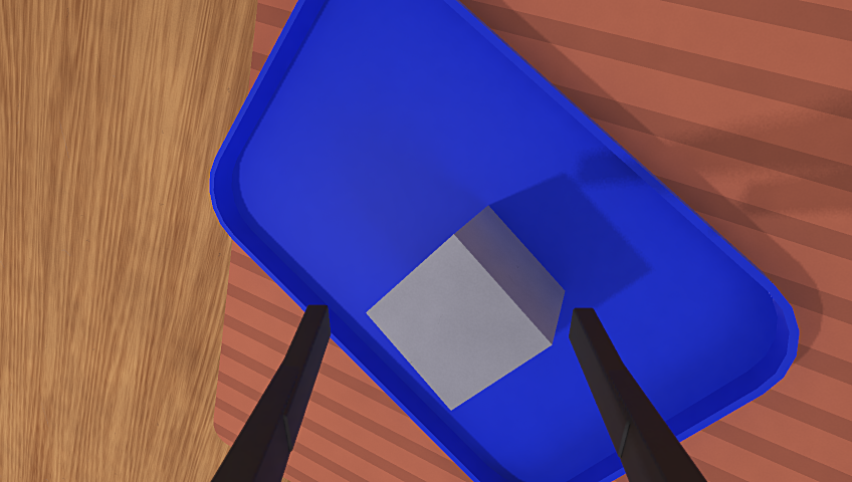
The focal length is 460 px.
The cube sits 1.6 inches from the gripper's fingertips.
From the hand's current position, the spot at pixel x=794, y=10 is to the right.
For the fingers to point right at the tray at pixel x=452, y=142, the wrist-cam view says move up.
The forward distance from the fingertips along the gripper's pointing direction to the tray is 4.1 inches.
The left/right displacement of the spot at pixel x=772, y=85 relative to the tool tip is 4.8 inches to the right.
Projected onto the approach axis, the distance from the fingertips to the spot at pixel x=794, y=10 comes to 2.8 inches.
